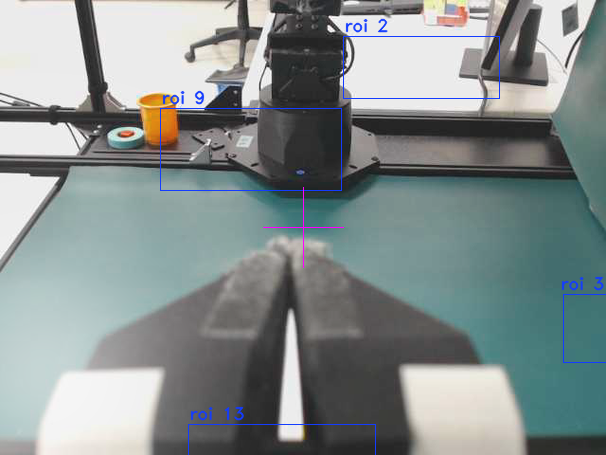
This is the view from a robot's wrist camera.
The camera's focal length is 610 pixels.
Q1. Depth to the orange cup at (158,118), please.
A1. About 878 mm.

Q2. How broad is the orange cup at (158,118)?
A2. About 51 mm.

